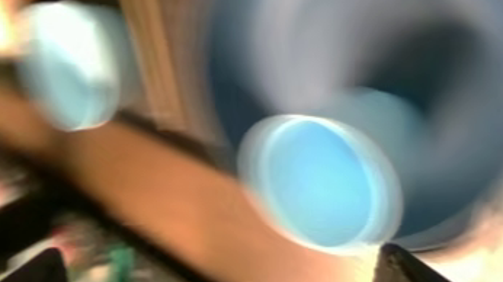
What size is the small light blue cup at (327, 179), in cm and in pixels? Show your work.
Physical size ~ 9.1 cm
Opposite edges: (260, 201), (417, 152)
Size in pixels = sqrt((417 - 260)**2 + (201 - 152)**2) = 164 px
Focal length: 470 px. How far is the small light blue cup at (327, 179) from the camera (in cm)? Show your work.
Depth = focal length * physical size / size in pixels = 470 * 9.1 / 164 = 26.1 cm
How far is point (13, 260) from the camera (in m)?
0.540
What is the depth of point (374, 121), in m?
0.248
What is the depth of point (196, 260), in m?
0.480
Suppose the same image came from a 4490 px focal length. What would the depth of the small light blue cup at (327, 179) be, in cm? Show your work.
Depth = focal length * physical size / size in pixels = 4490 * 9.1 / 164 = 249.1 cm
